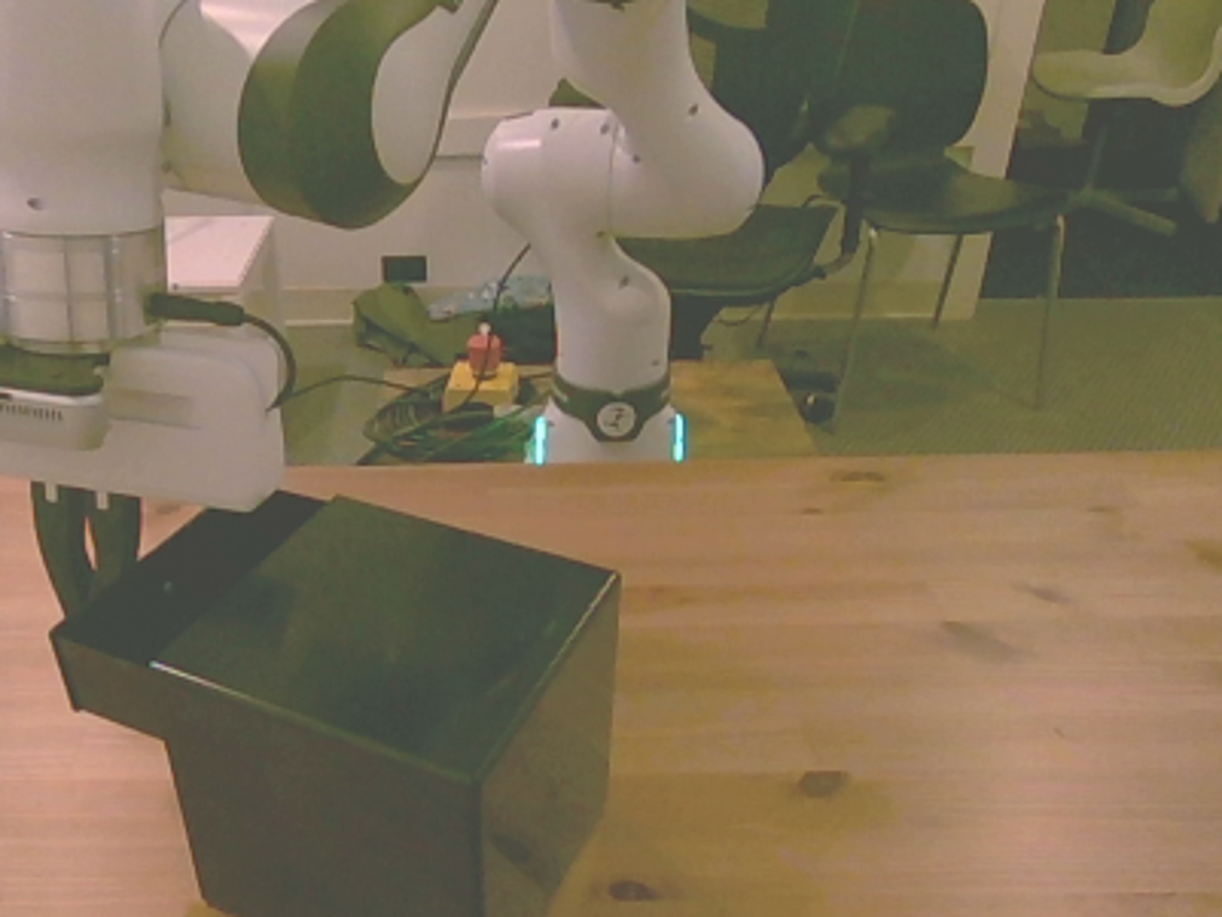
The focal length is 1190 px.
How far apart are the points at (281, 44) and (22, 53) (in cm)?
10.4
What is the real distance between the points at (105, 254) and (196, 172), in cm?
7.2
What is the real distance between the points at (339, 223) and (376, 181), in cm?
3.0
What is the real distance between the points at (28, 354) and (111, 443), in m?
0.054
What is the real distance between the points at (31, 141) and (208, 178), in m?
0.090
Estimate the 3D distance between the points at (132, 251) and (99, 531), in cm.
14.3
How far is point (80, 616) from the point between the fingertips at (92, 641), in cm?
2.0
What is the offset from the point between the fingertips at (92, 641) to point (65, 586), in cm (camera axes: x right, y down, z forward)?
-0.7, -3.0, -2.4
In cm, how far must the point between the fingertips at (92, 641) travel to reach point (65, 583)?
4.0
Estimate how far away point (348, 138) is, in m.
0.502
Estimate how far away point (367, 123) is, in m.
0.501
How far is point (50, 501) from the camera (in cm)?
58.6
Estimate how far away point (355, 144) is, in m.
0.504
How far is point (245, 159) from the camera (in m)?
0.526
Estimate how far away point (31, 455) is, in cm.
56.9
